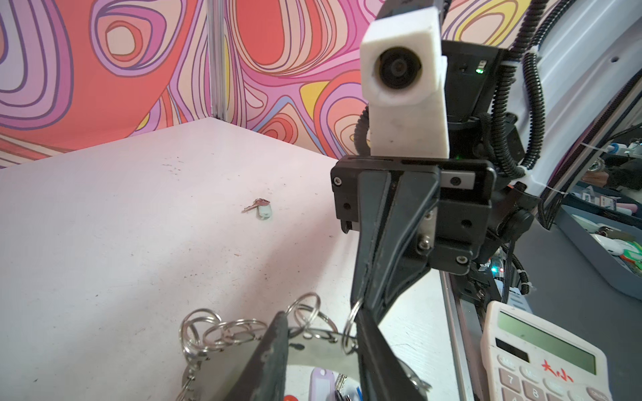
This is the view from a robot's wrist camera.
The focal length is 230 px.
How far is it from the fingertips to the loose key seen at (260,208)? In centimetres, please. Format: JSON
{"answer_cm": 33}
